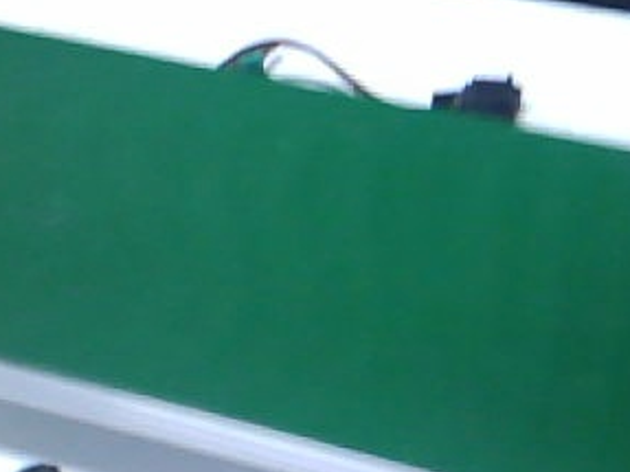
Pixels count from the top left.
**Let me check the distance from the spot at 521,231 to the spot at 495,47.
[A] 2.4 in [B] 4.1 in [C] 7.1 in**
[C] 7.1 in

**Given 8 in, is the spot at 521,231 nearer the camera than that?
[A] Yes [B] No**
[B] No

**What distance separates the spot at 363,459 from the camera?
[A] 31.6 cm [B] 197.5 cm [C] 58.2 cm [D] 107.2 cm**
[A] 31.6 cm

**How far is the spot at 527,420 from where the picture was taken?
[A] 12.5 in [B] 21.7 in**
[A] 12.5 in

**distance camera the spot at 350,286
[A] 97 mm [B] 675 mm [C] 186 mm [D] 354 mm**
[D] 354 mm

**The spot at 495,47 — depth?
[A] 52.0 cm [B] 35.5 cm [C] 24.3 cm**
[A] 52.0 cm

